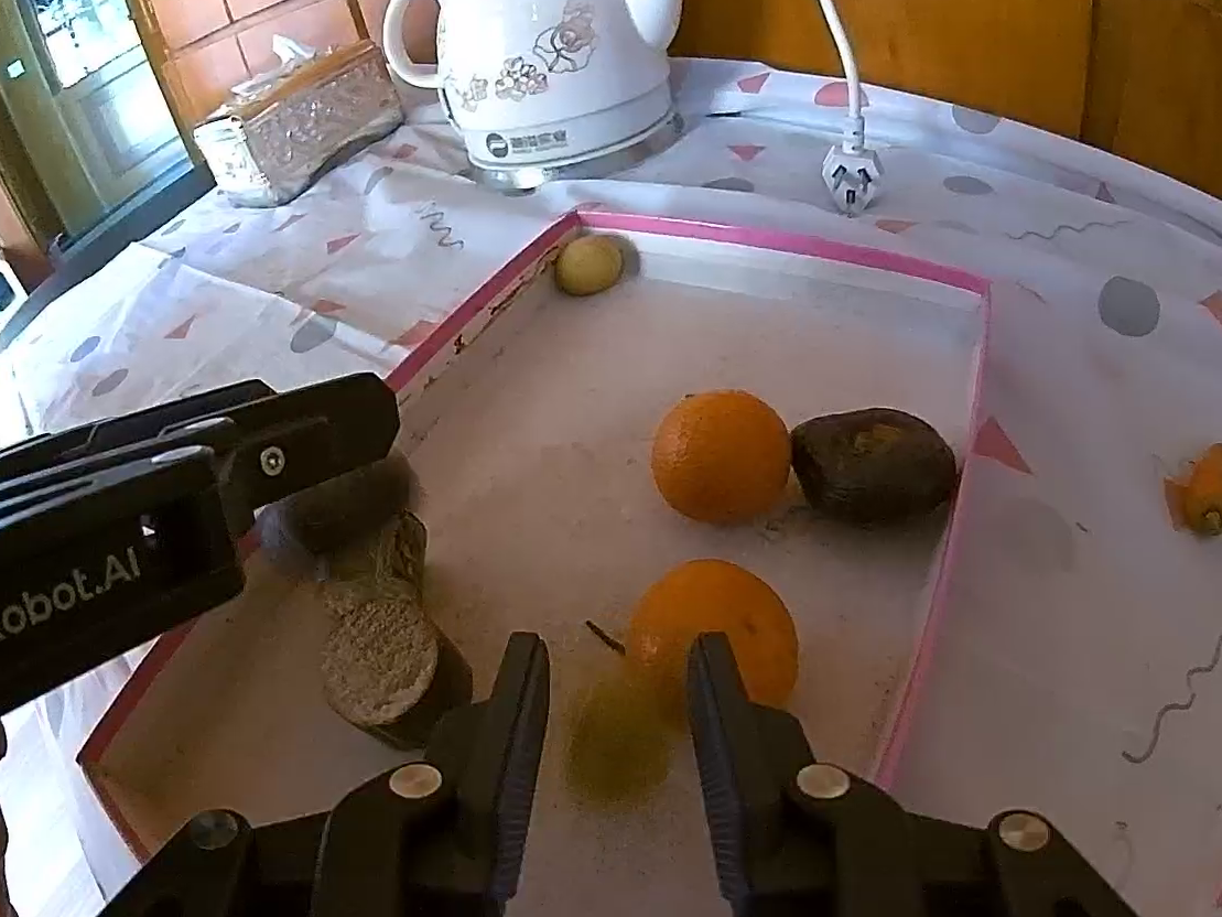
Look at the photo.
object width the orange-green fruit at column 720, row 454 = 38mm.
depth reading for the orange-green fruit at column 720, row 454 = 180mm.
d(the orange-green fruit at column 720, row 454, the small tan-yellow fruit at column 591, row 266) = 140mm.
